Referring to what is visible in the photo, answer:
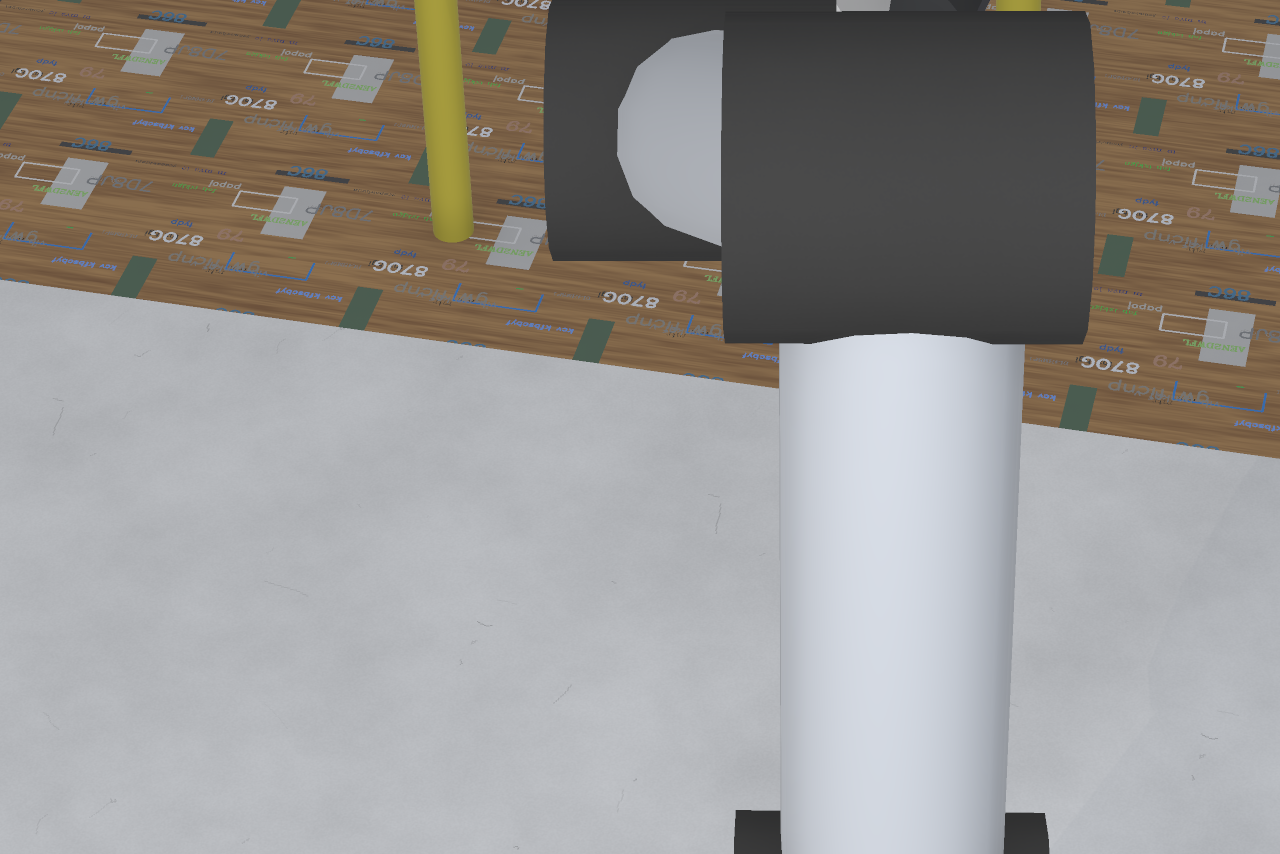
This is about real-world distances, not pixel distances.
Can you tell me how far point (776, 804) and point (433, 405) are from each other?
0.720 feet

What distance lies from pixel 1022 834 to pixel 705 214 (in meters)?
0.172

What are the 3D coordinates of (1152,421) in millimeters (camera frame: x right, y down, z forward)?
(327, -4, 2366)

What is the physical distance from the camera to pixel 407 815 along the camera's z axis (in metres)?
1.122

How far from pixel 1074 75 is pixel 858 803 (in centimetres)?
19.4

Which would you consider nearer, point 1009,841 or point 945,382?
point 945,382

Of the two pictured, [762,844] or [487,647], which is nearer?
[762,844]

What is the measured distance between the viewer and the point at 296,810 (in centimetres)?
112.5

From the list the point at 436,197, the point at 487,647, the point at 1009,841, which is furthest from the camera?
the point at 436,197

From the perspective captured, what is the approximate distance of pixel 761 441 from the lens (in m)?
1.247

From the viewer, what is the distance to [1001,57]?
775mm

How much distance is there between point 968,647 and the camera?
0.848 meters

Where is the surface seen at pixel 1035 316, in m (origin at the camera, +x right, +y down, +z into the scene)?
(0.084, -0.023, 0.783)

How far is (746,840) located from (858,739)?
0.222 feet

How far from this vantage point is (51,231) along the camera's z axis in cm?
254.8

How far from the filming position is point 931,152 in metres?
0.767

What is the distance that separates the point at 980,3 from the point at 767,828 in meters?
0.356

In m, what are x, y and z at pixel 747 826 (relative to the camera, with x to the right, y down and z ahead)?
(0.027, 0.099, 0.922)

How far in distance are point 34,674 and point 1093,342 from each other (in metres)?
1.353

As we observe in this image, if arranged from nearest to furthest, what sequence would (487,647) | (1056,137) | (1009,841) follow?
(1056,137) → (1009,841) → (487,647)

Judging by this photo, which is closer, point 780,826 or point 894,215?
point 894,215

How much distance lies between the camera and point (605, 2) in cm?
100.6

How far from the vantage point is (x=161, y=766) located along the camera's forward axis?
1.140 meters
